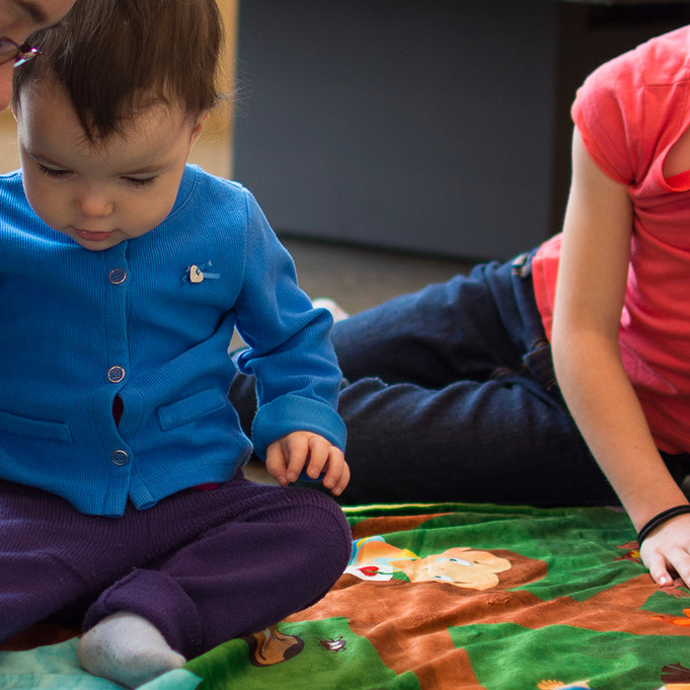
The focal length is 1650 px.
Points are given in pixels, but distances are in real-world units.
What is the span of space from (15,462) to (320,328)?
0.90 feet

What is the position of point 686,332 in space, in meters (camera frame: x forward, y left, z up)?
(1.66, -0.34, 0.01)

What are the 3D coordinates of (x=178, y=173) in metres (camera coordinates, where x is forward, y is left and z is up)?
(1.26, 0.13, 0.13)

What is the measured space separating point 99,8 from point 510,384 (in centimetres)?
76

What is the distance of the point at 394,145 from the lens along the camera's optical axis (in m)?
2.94

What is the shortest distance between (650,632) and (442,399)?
17.7 inches

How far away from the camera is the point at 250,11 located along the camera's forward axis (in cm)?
308

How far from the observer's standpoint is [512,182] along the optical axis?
110 inches

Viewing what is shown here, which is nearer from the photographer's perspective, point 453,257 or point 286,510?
point 286,510

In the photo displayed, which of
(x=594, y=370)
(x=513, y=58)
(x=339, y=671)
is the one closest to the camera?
(x=339, y=671)

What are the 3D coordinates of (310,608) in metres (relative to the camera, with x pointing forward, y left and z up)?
(1.37, 0.03, -0.22)

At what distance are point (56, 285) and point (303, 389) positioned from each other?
0.22 m

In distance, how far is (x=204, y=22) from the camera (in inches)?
49.0

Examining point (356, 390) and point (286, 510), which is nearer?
point (286, 510)

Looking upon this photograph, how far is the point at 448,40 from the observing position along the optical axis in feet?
9.30

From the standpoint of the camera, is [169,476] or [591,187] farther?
[591,187]

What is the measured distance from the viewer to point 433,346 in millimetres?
1886

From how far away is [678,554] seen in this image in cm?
153

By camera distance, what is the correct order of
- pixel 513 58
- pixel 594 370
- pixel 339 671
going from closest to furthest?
1. pixel 339 671
2. pixel 594 370
3. pixel 513 58

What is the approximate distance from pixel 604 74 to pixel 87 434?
70cm

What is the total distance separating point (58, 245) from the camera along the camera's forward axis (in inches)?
50.6

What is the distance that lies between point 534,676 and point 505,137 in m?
1.66

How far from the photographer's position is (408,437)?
173 centimetres
